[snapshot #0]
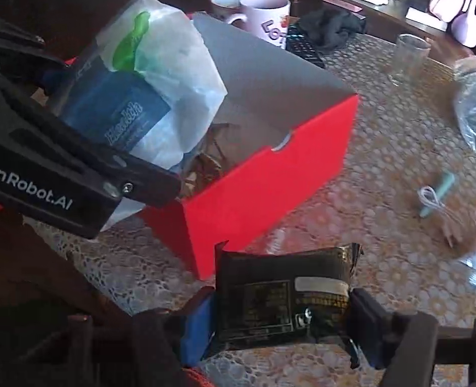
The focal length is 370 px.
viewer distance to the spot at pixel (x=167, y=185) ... 7 in
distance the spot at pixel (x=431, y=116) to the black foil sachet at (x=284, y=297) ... 19 in
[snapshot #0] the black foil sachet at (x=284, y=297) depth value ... 5 in
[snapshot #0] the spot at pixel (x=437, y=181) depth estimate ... 16 in
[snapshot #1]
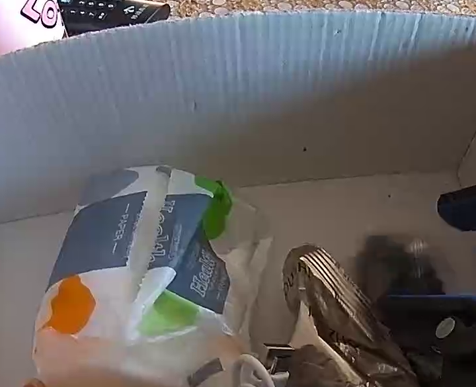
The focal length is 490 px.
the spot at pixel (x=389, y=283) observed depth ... 9 in
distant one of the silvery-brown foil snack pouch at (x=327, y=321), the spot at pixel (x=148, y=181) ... the spot at pixel (x=148, y=181)
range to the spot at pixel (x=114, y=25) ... 13 in
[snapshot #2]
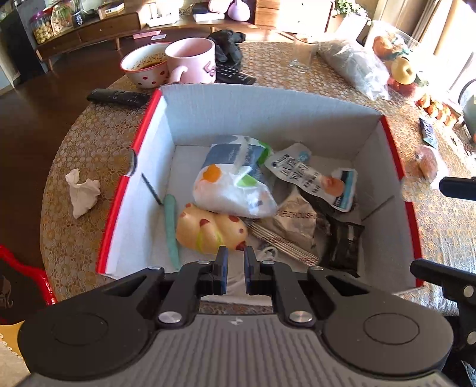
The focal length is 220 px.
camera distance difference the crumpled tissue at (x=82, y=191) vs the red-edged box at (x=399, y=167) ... 3 in
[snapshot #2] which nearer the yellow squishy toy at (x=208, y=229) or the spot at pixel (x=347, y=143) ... the yellow squishy toy at (x=208, y=229)
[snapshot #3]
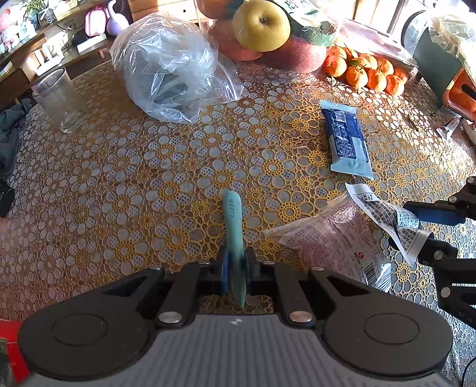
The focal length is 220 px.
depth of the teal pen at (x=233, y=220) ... 6 in
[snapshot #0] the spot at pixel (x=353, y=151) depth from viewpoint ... 18 in
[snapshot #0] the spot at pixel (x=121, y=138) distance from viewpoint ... 6 in
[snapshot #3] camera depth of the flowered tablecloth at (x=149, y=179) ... 8 in
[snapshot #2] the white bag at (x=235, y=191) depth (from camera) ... 8 in
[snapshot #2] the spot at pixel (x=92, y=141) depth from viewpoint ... 13 in
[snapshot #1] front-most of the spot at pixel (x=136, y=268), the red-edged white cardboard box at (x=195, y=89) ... the spot at pixel (x=136, y=268)
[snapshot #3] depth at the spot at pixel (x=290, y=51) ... 9 in
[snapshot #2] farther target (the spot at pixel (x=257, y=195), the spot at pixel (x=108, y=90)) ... the spot at pixel (x=108, y=90)
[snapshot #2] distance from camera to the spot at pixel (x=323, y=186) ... 10 in
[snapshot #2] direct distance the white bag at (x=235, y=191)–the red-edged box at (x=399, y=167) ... 7 in
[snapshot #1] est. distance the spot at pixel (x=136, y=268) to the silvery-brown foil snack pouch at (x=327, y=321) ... 3 in
